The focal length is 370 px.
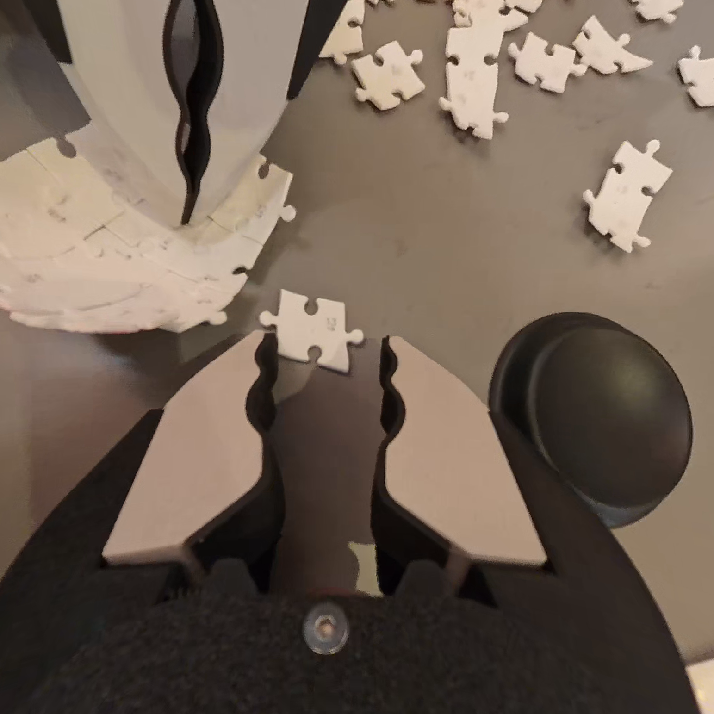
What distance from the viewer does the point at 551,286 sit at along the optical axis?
179mm

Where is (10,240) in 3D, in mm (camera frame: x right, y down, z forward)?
(-100, -33, 101)

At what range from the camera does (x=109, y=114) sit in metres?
0.096

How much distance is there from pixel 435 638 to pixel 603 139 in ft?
0.797

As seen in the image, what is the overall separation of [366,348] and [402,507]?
0.090 metres

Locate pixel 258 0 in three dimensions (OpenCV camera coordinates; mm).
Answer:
(-25, -90, 96)

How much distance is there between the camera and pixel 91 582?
0.173 ft

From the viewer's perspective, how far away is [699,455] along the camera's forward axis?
0.177 meters

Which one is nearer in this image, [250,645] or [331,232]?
[250,645]

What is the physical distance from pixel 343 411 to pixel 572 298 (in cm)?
11.9

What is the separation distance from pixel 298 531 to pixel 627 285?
18.6cm

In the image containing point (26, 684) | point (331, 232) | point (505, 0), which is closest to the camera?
point (26, 684)

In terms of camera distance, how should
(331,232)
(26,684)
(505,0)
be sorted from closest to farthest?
(26,684) → (331,232) → (505,0)

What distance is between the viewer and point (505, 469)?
7.9 cm

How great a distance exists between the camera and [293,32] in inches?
4.12

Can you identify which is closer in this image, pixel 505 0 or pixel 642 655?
pixel 642 655

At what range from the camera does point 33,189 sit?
0.374ft

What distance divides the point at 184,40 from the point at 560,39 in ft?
0.627

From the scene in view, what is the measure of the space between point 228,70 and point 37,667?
0.133 m

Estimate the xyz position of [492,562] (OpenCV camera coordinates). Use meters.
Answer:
(0.022, 0.034, 0.062)

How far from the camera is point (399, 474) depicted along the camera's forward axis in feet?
0.247

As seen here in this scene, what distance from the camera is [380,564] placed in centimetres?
13.5
